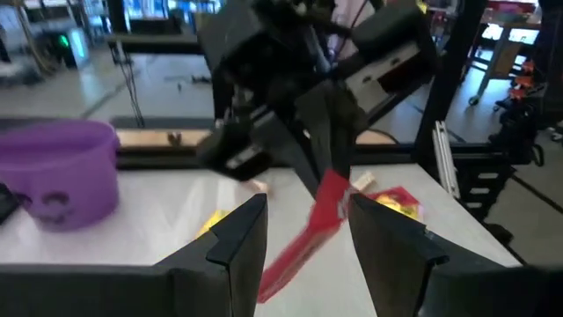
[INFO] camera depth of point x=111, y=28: 40.0 inches
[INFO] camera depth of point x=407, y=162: 24.3 inches
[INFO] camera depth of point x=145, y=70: 163.7 inches
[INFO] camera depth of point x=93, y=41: 175.5 inches
